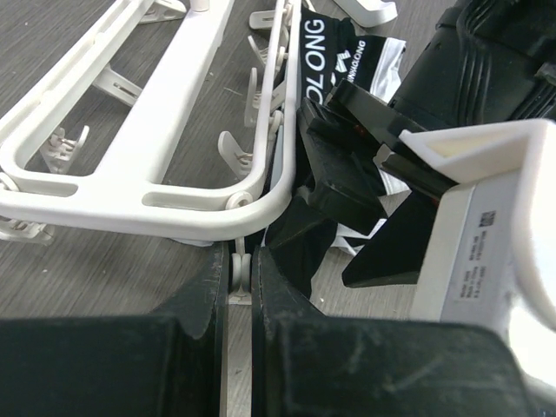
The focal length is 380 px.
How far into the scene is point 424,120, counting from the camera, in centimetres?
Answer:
Approximately 13.5 centimetres
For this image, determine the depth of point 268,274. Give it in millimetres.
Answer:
Approximately 108 millimetres
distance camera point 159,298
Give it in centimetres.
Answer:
Approximately 23.8 centimetres
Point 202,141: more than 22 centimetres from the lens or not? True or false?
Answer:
True
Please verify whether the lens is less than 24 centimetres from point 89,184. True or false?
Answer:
True
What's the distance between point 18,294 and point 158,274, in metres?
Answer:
Approximately 0.083 metres
